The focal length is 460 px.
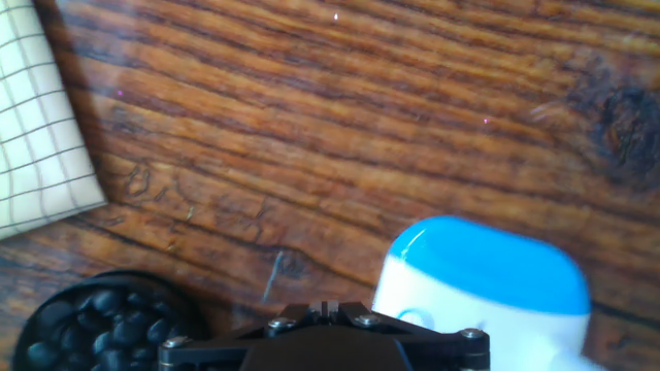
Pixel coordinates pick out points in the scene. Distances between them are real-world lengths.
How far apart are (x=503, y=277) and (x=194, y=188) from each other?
246 millimetres

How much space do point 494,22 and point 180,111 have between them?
0.858ft

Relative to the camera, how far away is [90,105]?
0.373m

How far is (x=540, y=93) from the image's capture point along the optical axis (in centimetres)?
37.5

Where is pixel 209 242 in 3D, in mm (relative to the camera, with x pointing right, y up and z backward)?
(-98, -49, -371)

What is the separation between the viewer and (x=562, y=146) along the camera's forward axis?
374 millimetres

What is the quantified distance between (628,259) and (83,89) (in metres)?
0.455

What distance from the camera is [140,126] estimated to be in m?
0.373

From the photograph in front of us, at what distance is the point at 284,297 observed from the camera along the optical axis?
1.215ft

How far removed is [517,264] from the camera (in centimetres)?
34.4

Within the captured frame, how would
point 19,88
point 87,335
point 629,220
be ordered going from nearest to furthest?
point 87,335 < point 19,88 < point 629,220

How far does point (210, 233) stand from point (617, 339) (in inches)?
13.15

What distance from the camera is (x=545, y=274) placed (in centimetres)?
34.4

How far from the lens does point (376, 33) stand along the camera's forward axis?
14.78 inches

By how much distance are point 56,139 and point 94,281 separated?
0.113 m

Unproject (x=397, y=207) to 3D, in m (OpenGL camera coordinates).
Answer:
(0.051, -0.021, -0.372)

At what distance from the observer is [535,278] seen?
34.3 centimetres

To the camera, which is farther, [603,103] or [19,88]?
[603,103]

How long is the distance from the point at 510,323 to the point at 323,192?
0.168 metres

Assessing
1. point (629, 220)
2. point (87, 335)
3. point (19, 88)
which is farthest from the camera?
point (629, 220)

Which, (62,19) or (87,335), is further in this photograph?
(62,19)

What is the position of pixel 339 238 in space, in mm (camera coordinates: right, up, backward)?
(5, -46, -372)
